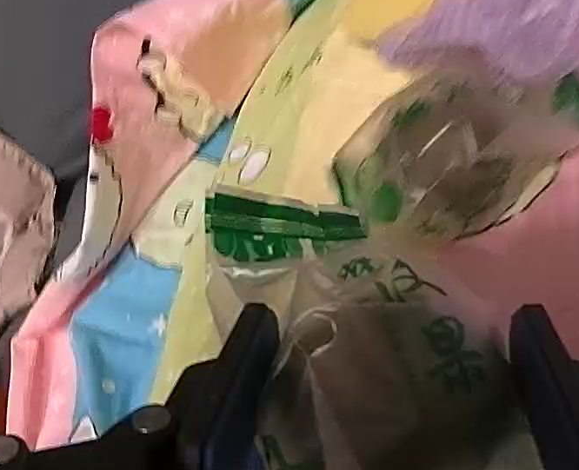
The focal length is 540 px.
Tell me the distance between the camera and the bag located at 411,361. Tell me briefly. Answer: Somewhere near 10.1 centimeters.
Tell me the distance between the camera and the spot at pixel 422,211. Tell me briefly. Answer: Somewhere near 18.7 centimeters.
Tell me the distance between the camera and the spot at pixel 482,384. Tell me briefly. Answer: Somewhere near 10.2 centimeters.
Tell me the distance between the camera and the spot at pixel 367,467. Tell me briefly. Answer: Somewhere near 9.4 centimeters.
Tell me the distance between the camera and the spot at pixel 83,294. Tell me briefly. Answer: Somewhere near 44.4 centimeters.
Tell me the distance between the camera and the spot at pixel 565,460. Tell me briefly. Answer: Somewhere near 7.1 centimeters.
